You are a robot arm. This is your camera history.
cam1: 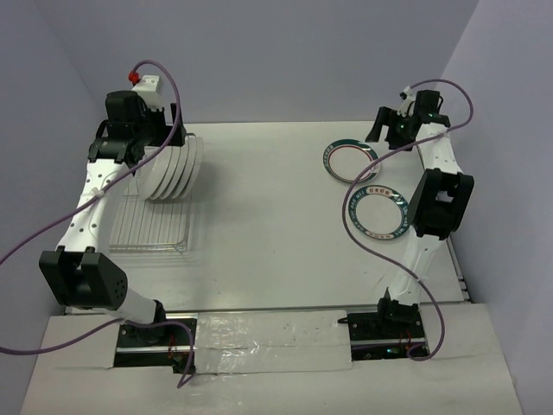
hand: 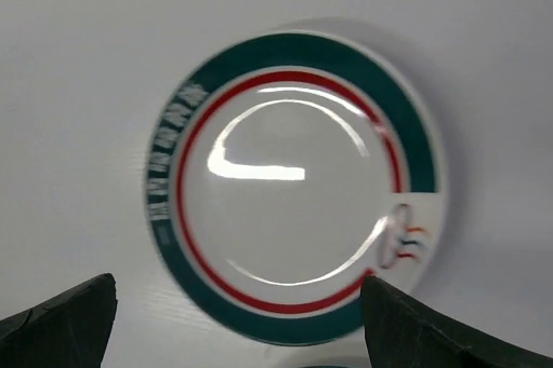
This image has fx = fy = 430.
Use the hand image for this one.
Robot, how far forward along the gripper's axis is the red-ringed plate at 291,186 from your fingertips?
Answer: About 124mm
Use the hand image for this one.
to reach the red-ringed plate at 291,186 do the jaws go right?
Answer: Yes
